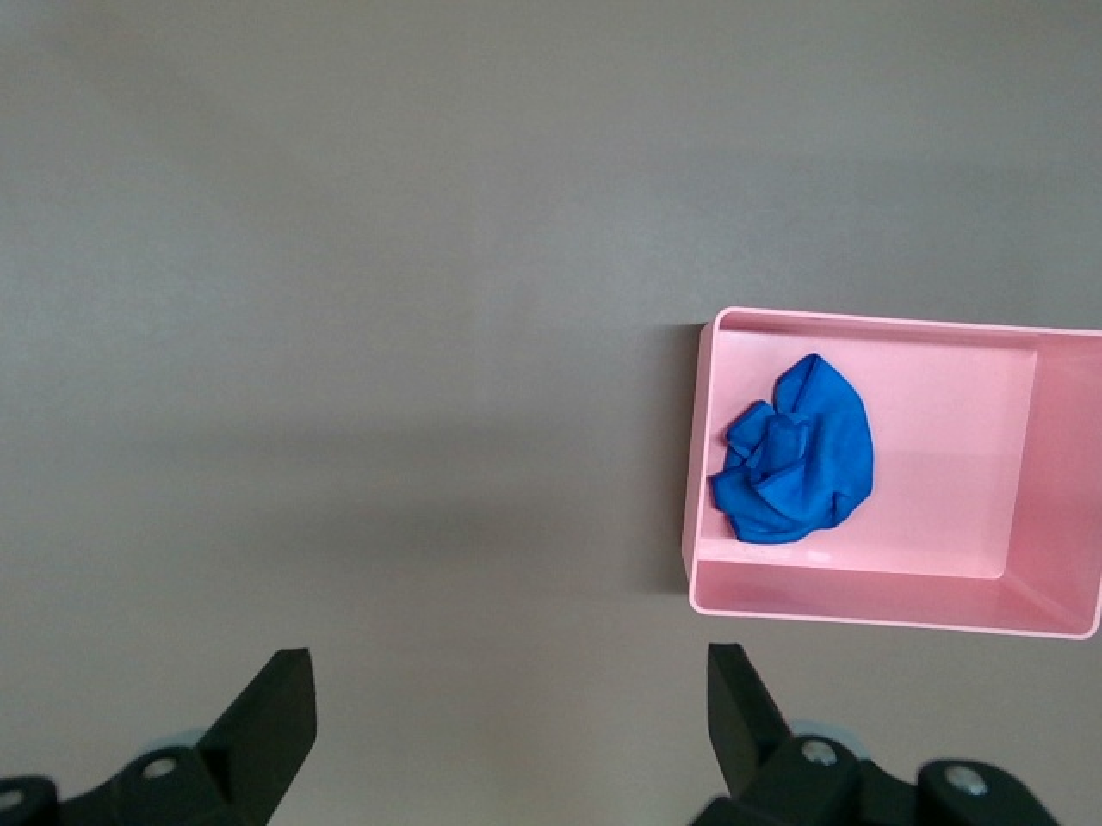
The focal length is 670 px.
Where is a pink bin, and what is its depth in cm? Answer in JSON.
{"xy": [937, 594], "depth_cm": 58.5}
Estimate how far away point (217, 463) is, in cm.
63.4
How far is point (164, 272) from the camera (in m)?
0.614
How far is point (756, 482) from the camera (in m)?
0.583
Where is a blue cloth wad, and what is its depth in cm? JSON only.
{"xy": [796, 453], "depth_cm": 57.9}
